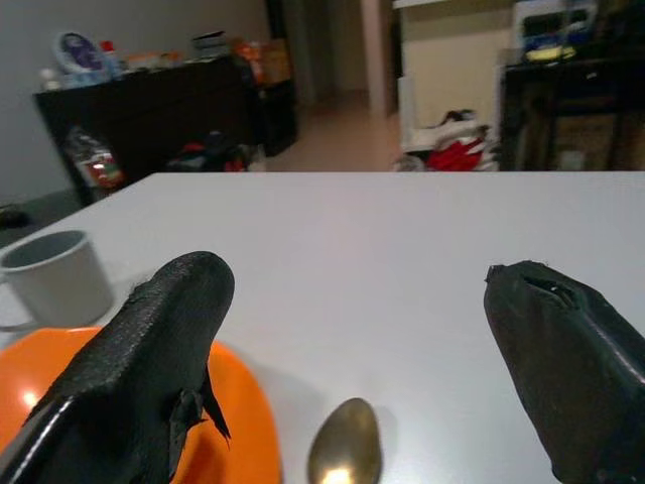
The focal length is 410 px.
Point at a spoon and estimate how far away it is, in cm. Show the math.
Pixel: (344, 455)
Opposite edges: (313, 440), (379, 440)
Apparent span = 379 - 313 = 66 px
Physical span ≈ 3.9 cm
Distance = focal length * physical span / apparent span = 410 * 3.9 / 66 = 24.2 cm
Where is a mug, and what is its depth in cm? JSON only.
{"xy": [49, 277], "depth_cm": 37.0}
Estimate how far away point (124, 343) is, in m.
0.063
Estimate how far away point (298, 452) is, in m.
0.256
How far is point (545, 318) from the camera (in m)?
0.076
